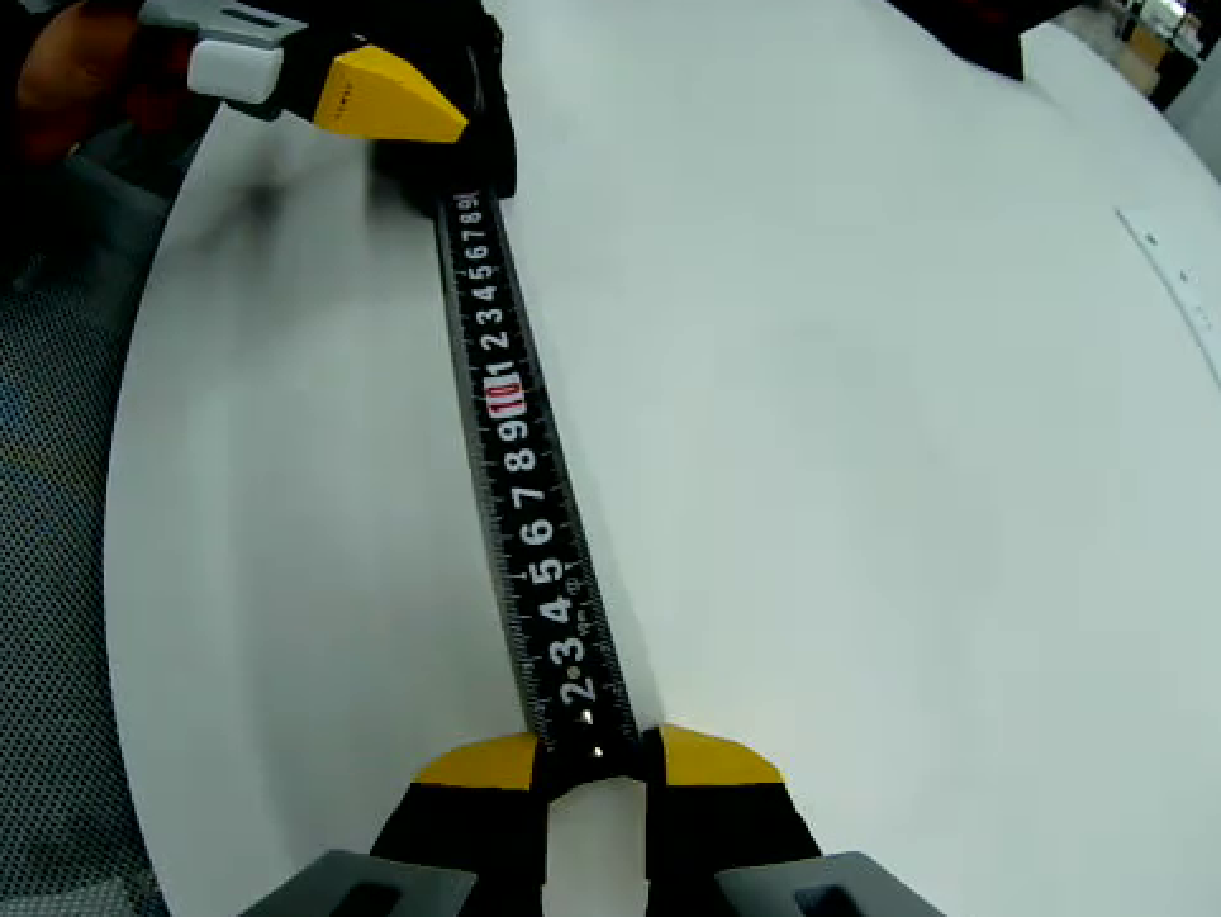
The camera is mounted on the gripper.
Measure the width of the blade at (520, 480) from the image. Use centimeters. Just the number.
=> 2.0
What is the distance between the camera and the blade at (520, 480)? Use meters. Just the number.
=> 0.125
